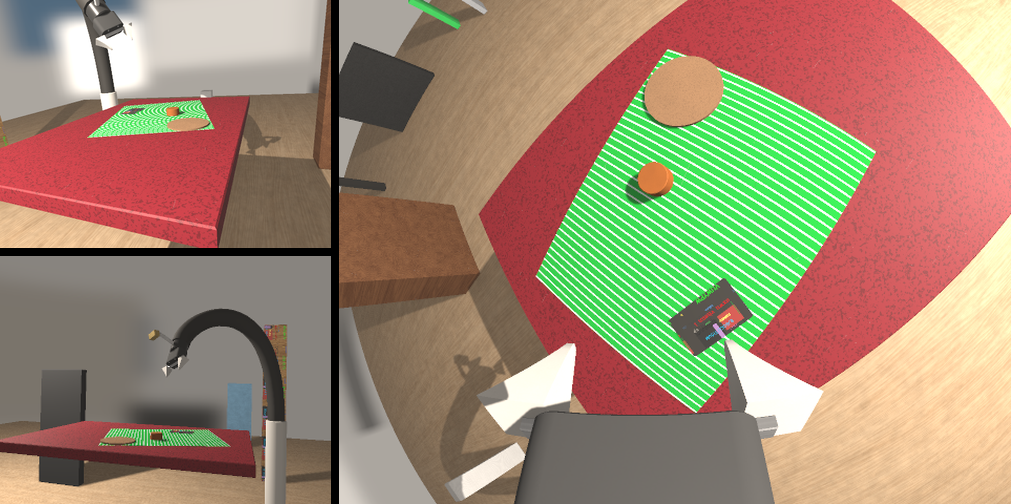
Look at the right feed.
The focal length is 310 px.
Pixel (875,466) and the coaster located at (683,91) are one hundred thirty-eight centimetres apart.
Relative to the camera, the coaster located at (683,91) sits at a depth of thirty-five centimetres.
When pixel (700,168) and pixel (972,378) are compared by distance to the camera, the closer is pixel (700,168).
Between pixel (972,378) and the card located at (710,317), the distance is one hundred twenty-one centimetres.
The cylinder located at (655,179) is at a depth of thirty-five centimetres.
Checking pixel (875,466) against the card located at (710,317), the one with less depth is the card located at (710,317).
